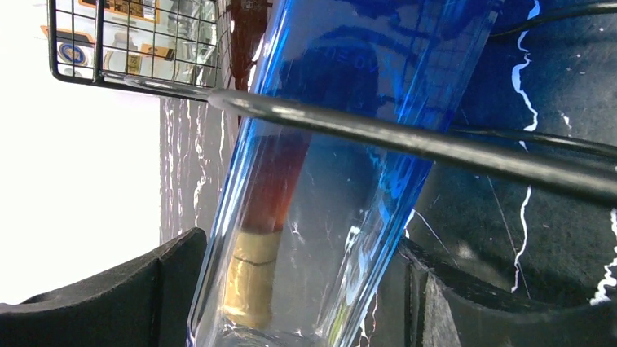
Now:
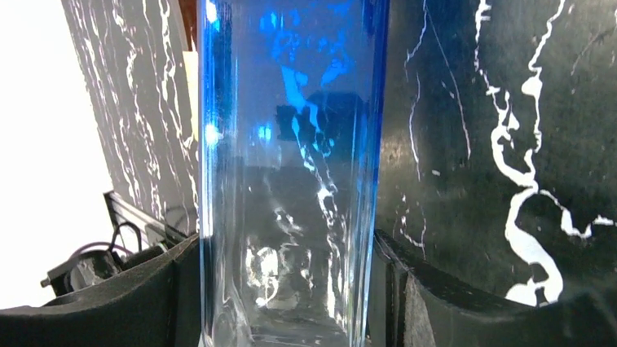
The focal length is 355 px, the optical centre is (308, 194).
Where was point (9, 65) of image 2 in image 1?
[102, 165]
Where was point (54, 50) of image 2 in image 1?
[142, 155]
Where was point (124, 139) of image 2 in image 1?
hidden
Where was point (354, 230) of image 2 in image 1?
moved
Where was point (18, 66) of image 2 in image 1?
[109, 166]
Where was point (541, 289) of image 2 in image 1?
out of view
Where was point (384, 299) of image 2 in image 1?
on the gripper
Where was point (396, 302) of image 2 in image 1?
on the gripper
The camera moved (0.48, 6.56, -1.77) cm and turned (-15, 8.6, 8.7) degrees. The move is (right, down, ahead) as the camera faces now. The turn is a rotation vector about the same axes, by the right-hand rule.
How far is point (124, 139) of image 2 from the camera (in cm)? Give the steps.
In image 1: hidden, so can't triangulate
Depth by eye ≈ 55.1 cm
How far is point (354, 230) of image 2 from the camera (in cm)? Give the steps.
In image 1: it moved, so can't triangulate
Depth by eye ≈ 11.4 cm
